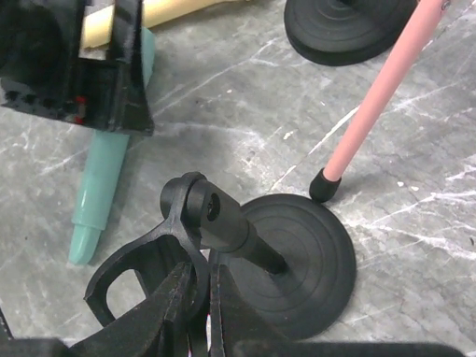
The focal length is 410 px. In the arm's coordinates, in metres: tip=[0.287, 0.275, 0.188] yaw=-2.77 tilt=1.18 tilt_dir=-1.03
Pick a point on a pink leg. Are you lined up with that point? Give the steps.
Pink leg: pixel (422, 25)
Going straight down, the gripper lands at: (295, 306)
Offset right in the image ≈ 0.093 m
Offset up in the image ≈ 0.126 m
Image right, in the arm's axes = (cos(yaw), sin(yaw)) = (cos(-2.77), sin(-2.77)) = (-0.932, -0.363)
Image up, in the arm's axes = (-sin(yaw), cos(yaw)) = (0.363, -0.932)
Move = offset right * image right + offset up * image up = 0.093 * (-0.932, -0.363) + 0.126 * (0.363, -0.932) = (-0.041, -0.151) m
Target = tip + move = (0.287, 0.275) + (-0.041, -0.151) = (0.246, 0.124) m
Length of the move = sqrt((-0.041)^2 + (-0.151)^2) = 0.156 m
Lined up (within 0.02 m)? 0.156 >= 0.02, so no
